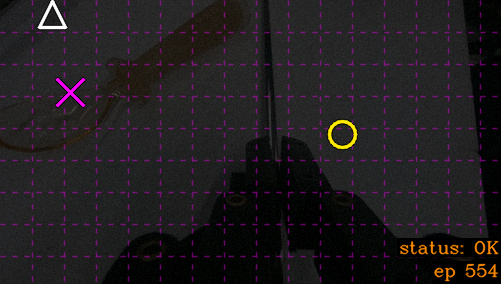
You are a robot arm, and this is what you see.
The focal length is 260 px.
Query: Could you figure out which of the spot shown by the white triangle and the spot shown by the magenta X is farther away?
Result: The spot shown by the white triangle
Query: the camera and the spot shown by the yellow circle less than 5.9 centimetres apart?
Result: No
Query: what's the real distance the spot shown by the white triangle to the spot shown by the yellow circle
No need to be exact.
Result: About 18 centimetres
